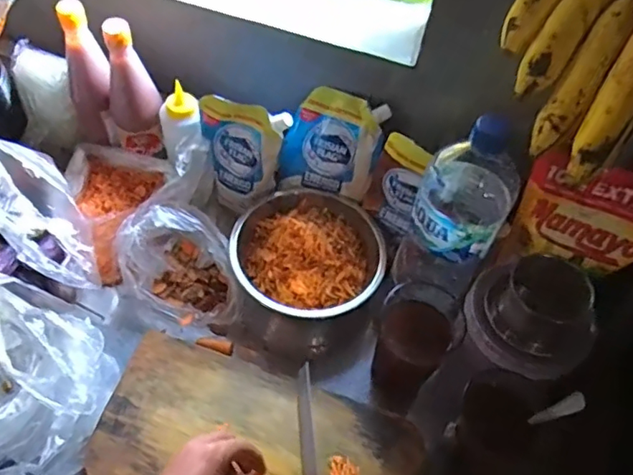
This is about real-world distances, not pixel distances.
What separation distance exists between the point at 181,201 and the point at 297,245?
6.28 inches

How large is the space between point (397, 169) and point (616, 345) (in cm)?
33.1

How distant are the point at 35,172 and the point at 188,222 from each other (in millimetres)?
189

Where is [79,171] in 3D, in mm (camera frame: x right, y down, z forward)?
(-325, -90, 737)

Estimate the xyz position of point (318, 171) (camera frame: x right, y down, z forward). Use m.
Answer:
(0.002, -0.088, 0.734)

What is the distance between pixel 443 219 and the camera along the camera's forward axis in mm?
534

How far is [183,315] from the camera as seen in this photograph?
66.2cm

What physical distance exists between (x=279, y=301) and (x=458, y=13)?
38.2cm

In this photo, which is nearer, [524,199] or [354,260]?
[524,199]

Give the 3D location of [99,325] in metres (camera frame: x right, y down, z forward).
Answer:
(-0.270, 0.109, 0.670)

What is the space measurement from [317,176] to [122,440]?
0.40m

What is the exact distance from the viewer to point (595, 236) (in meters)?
0.58

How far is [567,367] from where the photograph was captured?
544 mm

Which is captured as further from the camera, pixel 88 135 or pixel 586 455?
pixel 88 135

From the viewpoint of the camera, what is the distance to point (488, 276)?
57.5 centimetres

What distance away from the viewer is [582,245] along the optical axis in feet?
1.93

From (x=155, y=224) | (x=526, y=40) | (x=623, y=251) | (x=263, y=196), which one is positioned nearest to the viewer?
(x=526, y=40)

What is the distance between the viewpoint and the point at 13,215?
2.012 feet

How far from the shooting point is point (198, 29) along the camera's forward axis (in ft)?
2.70

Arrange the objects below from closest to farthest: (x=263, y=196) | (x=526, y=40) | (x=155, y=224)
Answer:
(x=526, y=40) → (x=155, y=224) → (x=263, y=196)

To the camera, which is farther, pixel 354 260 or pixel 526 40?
pixel 354 260

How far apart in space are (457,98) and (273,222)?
0.27m

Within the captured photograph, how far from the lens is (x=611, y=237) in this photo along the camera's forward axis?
57.6cm
